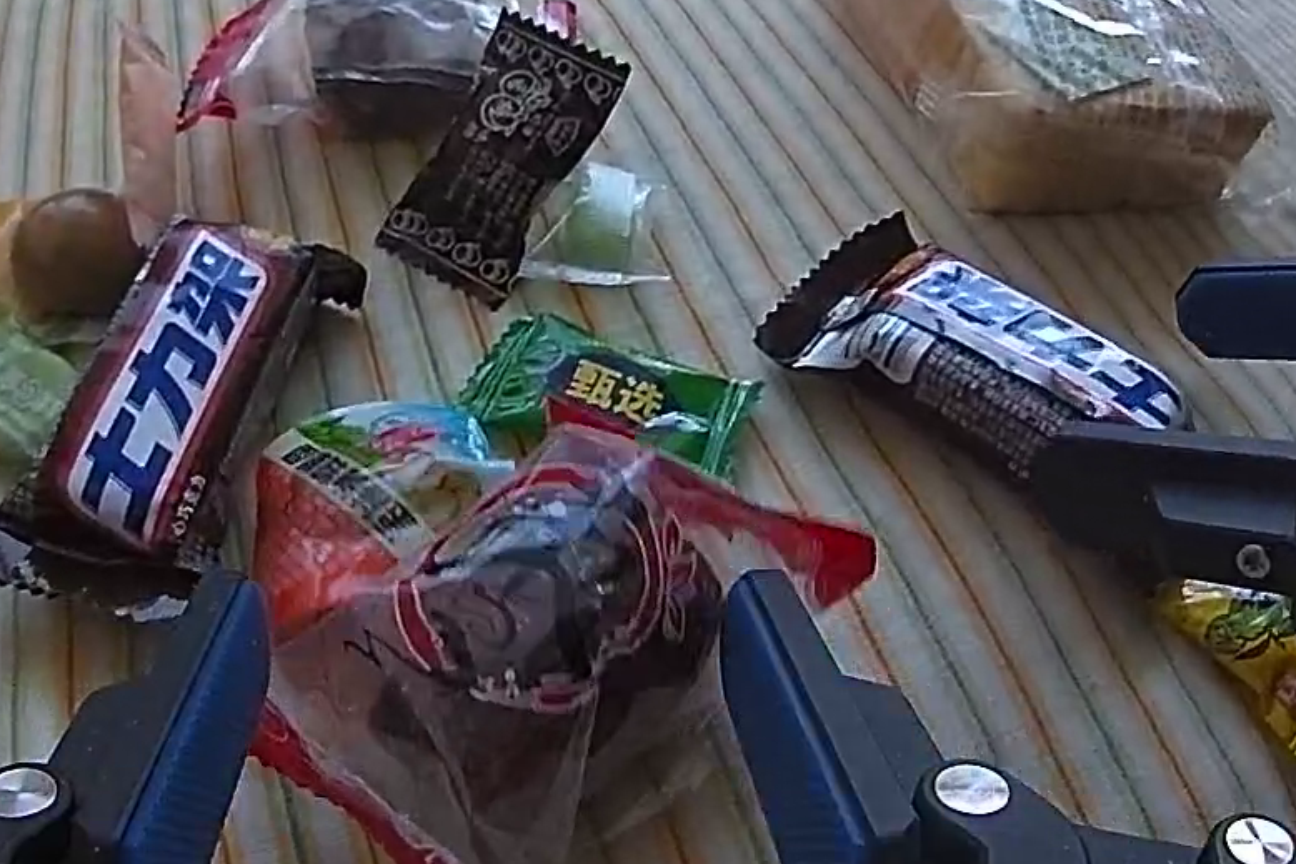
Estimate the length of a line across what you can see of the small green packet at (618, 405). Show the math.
Actual size ≈ 4.3 cm
Edge pixels: (482, 361), (734, 442)
Apparent size = √((734 − 482)² + (442 − 361)²) = 265 px
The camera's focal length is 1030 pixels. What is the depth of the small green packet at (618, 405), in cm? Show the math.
Distance = focal length × actual size / apparent size = 1030 × 4.3 / 265 = 16.7 cm
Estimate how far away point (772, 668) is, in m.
0.095
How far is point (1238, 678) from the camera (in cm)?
12.7
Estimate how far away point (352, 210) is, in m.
0.198
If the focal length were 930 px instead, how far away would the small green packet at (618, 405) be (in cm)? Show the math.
Distance = focal length × actual size / apparent size = 930 × 4.3 / 265 = 15.1 cm
